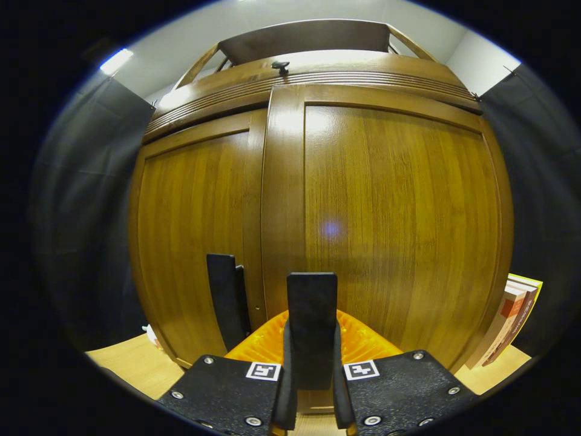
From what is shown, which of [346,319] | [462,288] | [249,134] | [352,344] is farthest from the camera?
[249,134]

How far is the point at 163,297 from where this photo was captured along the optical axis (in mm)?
242

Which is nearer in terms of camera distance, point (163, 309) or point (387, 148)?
point (387, 148)

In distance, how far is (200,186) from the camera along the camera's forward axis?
22.9 cm

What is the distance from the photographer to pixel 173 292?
0.235 metres

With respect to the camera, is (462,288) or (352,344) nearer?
(352,344)

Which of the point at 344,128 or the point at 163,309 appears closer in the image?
the point at 344,128

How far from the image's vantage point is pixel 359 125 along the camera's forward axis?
160mm

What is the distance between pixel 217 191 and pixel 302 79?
21.2 centimetres

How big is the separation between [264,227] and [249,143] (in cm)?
12.6

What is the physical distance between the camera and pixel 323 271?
15.9 cm

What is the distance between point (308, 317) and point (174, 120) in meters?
0.377

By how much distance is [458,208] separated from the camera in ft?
0.477

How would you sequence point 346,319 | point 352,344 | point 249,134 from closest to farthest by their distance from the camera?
point 352,344 → point 346,319 → point 249,134

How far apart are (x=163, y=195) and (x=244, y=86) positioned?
224 mm

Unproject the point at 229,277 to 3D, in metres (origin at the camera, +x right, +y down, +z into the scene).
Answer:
(-0.057, 0.061, 0.163)

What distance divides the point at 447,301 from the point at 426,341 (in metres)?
0.062

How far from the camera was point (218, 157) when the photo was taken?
0.739 feet

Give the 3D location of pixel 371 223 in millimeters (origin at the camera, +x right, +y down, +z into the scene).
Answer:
(70, 5, 158)

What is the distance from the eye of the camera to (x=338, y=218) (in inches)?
6.35

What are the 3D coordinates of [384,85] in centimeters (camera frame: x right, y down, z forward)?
(11.7, -20.4, 17.5)

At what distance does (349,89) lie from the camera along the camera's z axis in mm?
155
